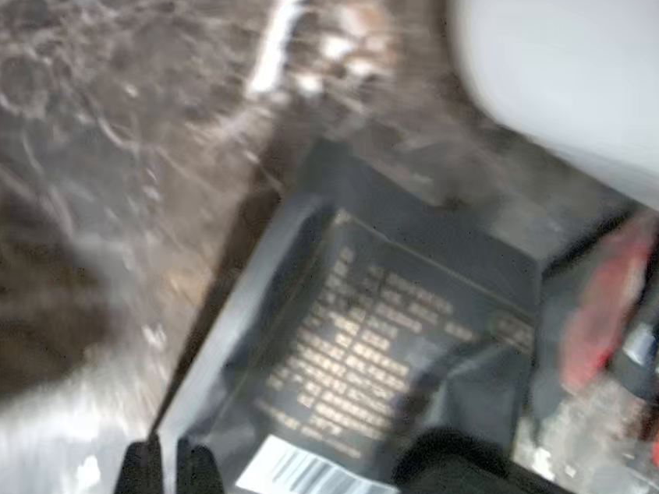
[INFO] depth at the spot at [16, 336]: 0.09 m
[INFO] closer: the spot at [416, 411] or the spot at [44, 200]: the spot at [44, 200]
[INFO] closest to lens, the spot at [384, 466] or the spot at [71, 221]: the spot at [71, 221]
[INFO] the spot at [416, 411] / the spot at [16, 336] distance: 0.09 m
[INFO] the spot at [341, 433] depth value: 0.12 m
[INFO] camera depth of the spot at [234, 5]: 0.10 m
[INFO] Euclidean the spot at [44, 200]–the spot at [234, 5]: 0.05 m
